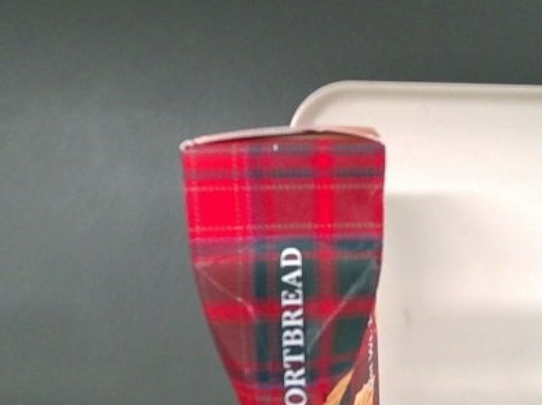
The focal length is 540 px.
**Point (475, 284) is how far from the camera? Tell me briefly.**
0.288m.

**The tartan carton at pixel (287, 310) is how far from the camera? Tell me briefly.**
0.112m.

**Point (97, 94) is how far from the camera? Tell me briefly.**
0.320m.

